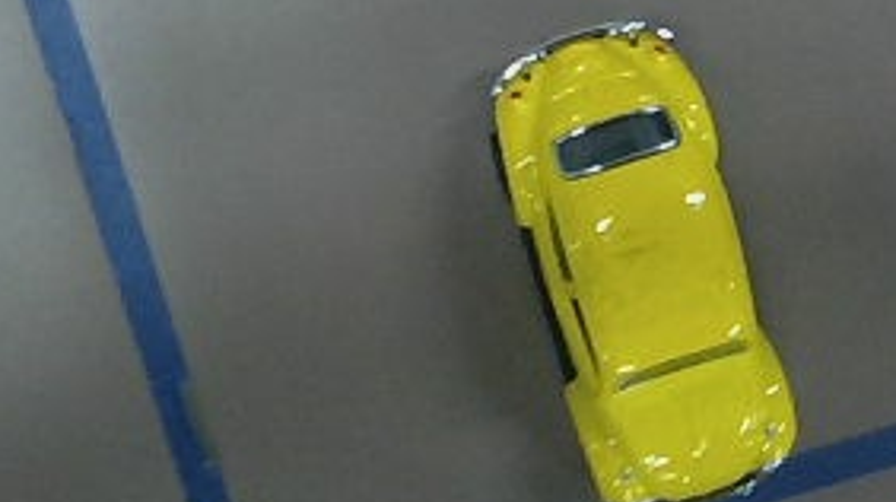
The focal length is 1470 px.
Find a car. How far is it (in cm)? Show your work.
Position in the image: (605, 138)
Edge pixels: (573, 36), (709, 493)
Apparent size = √((709 − 573)² + (493 − 36)²) = 477 px
Actual size ≈ 10.7 cm
Distance = focal length × actual size / apparent size = 1470 × 10.7 / 477 = 33.0 cm
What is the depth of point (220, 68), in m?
0.338
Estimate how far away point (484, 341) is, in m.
0.348
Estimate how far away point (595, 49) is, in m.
0.325
